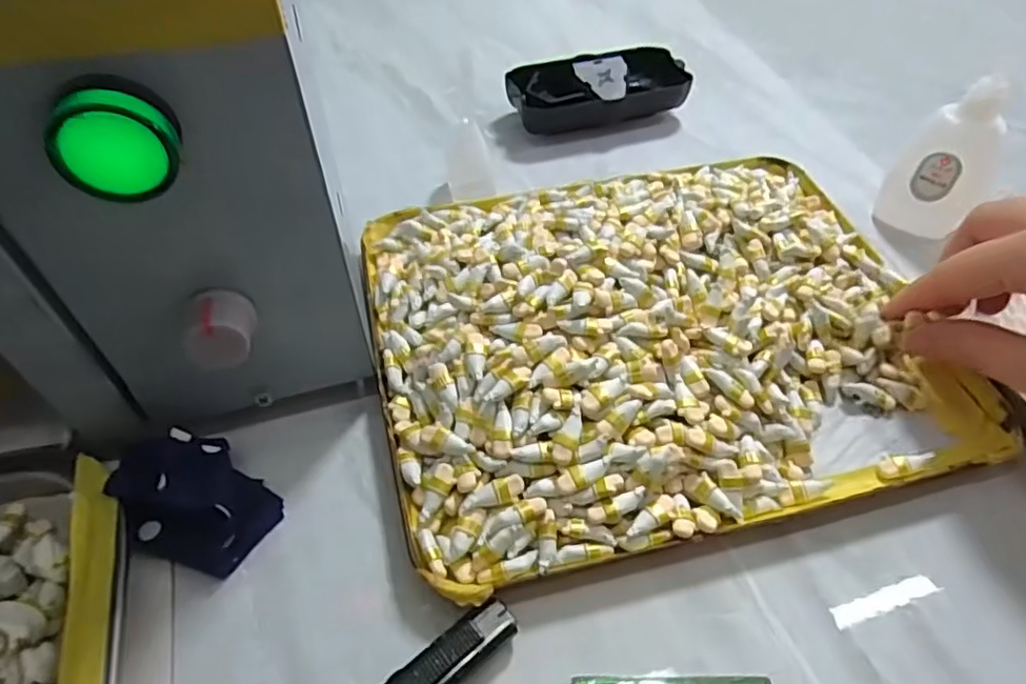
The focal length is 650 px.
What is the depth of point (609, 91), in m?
0.392
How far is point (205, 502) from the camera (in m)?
0.225
